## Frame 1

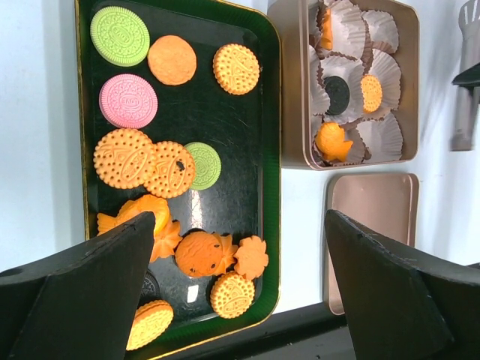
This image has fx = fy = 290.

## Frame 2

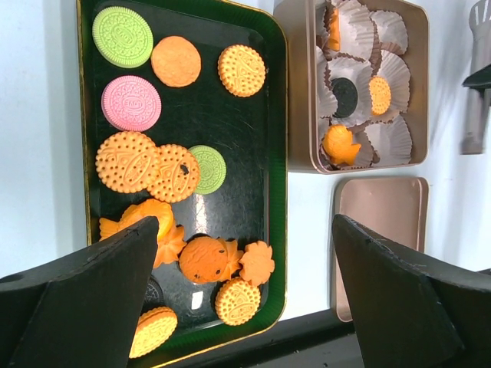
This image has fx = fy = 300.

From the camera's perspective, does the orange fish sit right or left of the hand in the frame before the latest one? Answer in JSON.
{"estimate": "right"}
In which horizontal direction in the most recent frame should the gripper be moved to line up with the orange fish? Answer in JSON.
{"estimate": "right"}
